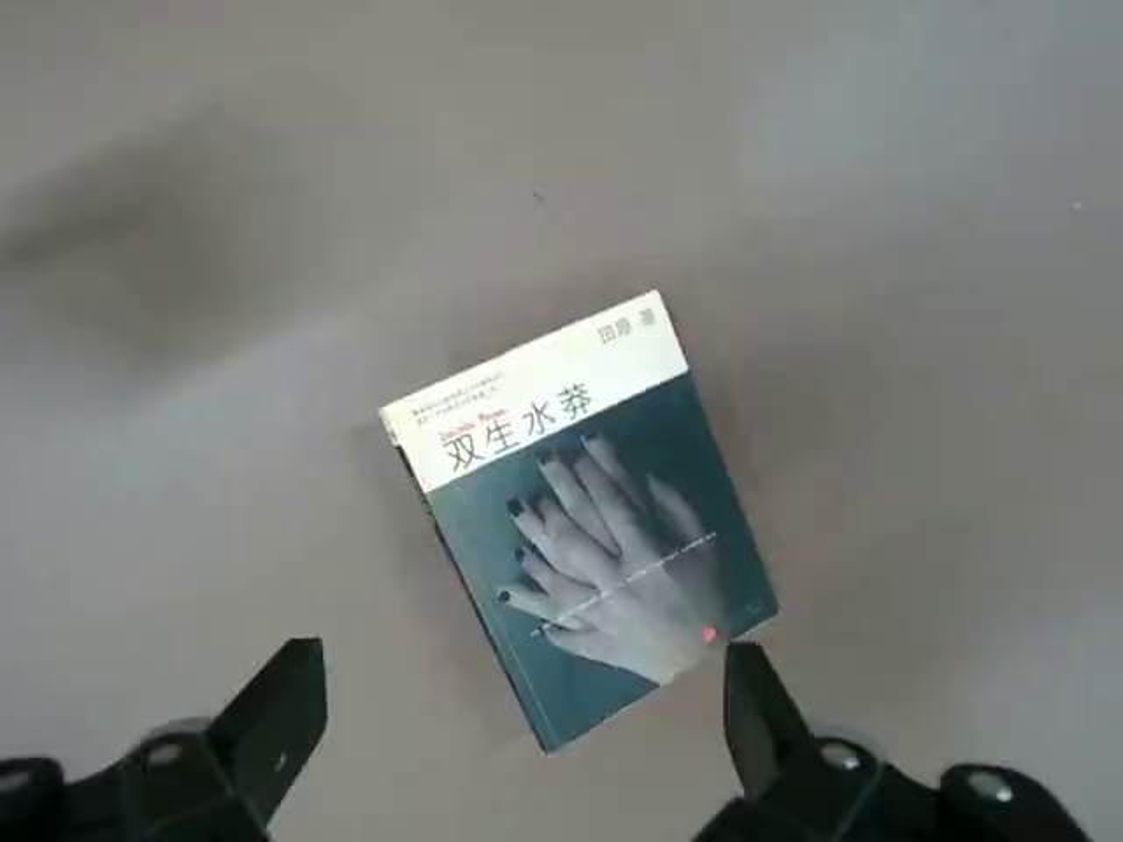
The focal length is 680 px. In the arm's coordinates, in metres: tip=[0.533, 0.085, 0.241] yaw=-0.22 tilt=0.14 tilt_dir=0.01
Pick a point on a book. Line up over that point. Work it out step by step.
Book: at (564, 460)
Where the gripper would land: (503, 488)
Error right in the image ≈ 0.033 m
Error up in the image ≈ 0.013 m
Image right, in the arm's axes = (cos(yaw), sin(yaw)) = (cos(-0.22), sin(-0.22)) = (0.976, -0.218)
Image up, in the arm's axes = (-sin(yaw), cos(yaw)) = (0.218, 0.976)
Move = error right × image right + error up × image up = 0.033 × (0.976, -0.218) + 0.013 × (0.218, 0.976) = (0.035, 0.005) m
Goal = tip + move = (0.533, 0.085) + (0.035, 0.005) = (0.568, 0.090) m
Length of the move = √(0.035² + 0.005²) = 0.035 m
Already lined up (within 0.02 m)? 0.035 ≥ 0.02, so no
